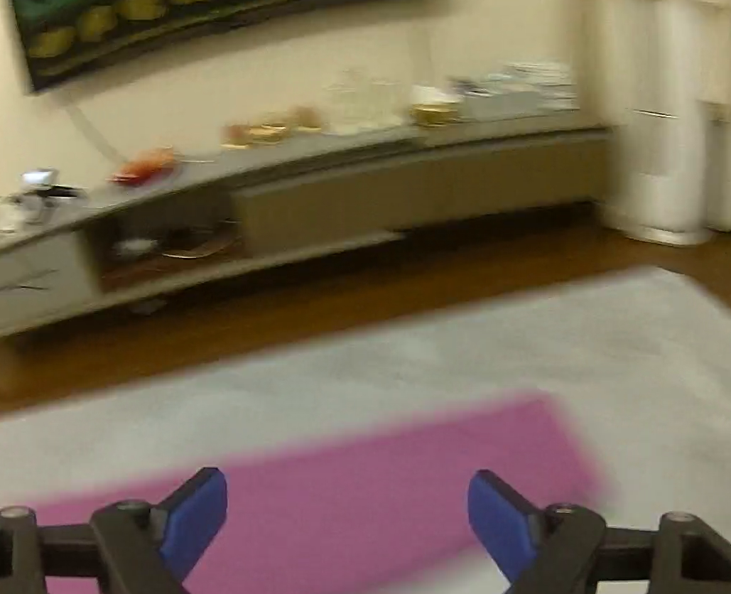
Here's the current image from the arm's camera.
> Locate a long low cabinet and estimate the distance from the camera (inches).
273,224, 58.8 in
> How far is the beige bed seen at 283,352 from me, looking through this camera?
This image doesn't seem to have a beige bed in it.
